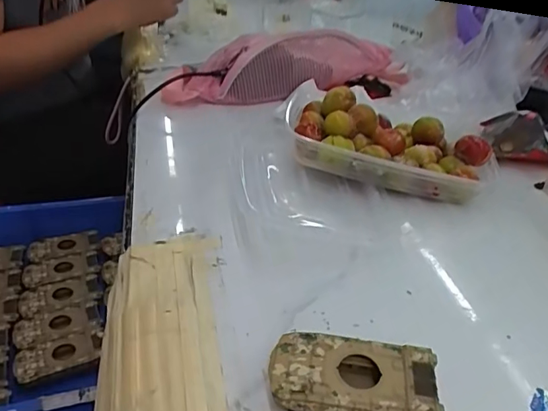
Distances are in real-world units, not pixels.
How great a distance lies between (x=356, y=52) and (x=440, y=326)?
0.497m

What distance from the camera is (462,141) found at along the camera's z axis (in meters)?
0.510

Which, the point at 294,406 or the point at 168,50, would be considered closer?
the point at 294,406

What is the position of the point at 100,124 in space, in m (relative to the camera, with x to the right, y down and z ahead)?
(-0.290, -0.135, 0.840)

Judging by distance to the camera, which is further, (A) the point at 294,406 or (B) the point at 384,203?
(B) the point at 384,203

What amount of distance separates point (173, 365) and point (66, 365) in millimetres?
304

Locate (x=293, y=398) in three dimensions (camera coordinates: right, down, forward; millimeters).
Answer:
(11, 109, 284)

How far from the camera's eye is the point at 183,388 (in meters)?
0.308

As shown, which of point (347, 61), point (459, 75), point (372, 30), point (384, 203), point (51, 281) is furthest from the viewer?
point (372, 30)

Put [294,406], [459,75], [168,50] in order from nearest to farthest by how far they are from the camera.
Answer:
[294,406] < [459,75] < [168,50]

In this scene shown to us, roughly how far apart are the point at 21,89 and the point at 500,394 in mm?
719

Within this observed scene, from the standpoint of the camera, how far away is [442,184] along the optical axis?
0.482 meters

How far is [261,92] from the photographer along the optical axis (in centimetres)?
68.8

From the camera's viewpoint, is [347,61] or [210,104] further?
[347,61]

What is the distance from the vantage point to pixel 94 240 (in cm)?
74.4

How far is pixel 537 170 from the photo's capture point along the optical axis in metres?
0.562

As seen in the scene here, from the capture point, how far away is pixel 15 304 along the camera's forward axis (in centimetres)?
62.8

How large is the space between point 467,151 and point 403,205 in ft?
0.305

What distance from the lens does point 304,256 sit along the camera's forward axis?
41.1 cm

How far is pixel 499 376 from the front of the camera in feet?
1.081

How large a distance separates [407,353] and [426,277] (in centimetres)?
10.5

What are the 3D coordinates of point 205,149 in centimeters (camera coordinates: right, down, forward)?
(-10.3, -8.5, 76.0)

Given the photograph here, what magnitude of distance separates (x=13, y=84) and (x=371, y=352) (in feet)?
2.167
